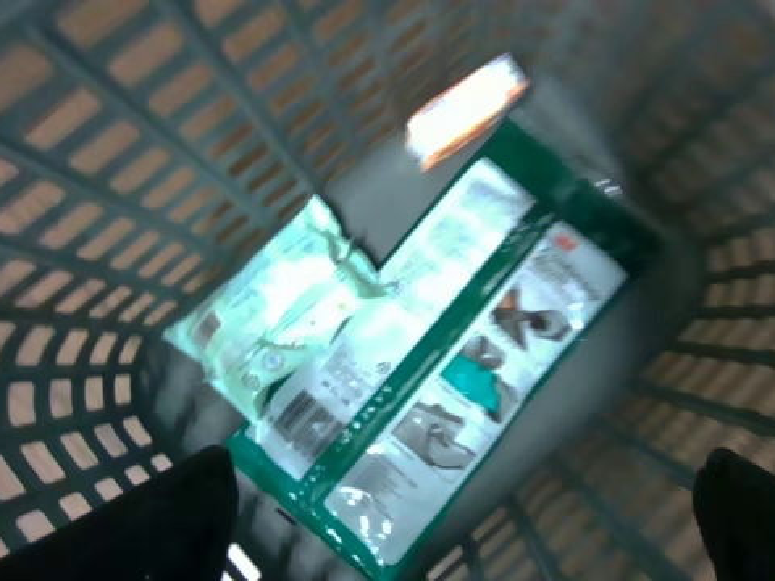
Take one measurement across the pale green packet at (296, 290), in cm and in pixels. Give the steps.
Physical span ≈ 12.2 cm
Edges: (207, 378), (346, 241)
Span in the image = √((346 - 207)² + (378 - 241)²) = 195 px
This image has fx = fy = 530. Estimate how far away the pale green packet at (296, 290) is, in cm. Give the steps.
Depth = focal length · physical span / span in the image = 530 · 12.2 / 195 = 33.2 cm
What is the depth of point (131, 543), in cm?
6.8
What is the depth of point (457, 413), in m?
0.336
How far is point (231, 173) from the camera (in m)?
0.244
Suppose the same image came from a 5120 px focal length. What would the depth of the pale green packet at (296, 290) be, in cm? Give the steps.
Depth = focal length · physical span / span in the image = 5120 · 12.2 / 195 = 320.3 cm
